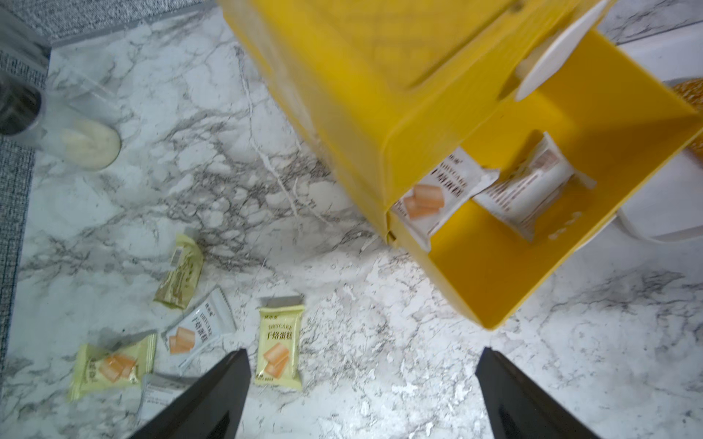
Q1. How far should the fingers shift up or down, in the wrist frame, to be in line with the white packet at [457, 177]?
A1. Move 37 millimeters up.

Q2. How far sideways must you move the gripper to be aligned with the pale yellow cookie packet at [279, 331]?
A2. About 88 millimeters to the left, I think.

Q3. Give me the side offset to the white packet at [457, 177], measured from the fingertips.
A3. About 69 millimeters to the right, I think.

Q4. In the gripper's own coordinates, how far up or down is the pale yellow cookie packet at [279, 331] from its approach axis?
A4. The up/down move of the end effector in its own frame that lines it up with the pale yellow cookie packet at [279, 331] is 133 millimeters down.

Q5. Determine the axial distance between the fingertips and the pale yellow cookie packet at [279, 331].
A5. The pale yellow cookie packet at [279, 331] is 128 millimeters ahead.

